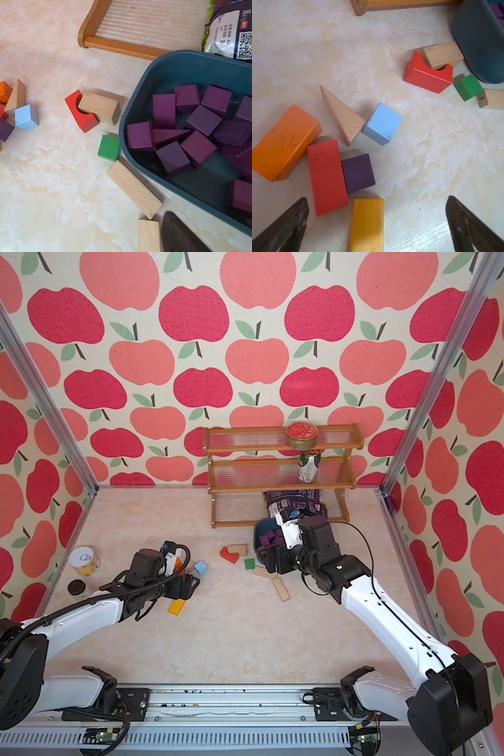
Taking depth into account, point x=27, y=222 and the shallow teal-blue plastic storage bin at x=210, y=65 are 327 mm apart.
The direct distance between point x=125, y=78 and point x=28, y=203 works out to 249 mm.
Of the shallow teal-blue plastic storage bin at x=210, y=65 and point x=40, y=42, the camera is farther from point x=40, y=42.
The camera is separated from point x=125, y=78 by 367 mm.
